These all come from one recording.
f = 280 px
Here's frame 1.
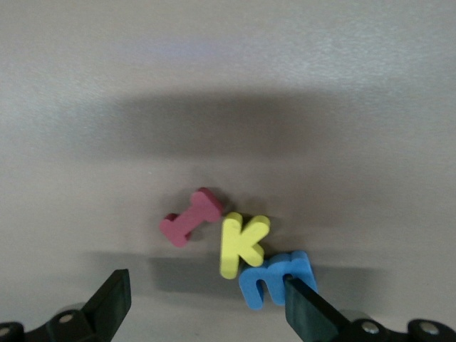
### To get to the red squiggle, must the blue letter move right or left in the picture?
Left

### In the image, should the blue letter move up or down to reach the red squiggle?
Up

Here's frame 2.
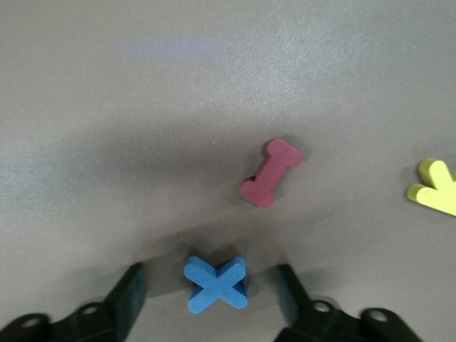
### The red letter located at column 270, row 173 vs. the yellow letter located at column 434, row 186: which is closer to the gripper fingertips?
The red letter

